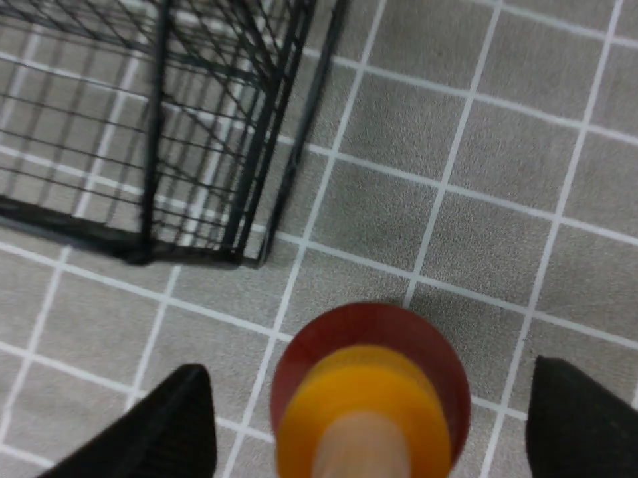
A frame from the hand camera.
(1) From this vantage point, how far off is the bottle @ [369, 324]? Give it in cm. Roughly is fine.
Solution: 16 centimeters
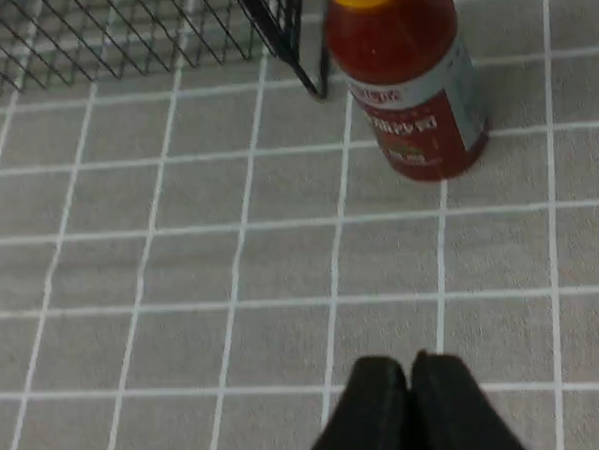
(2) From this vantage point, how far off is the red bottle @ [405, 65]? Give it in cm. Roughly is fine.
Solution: 34 centimeters
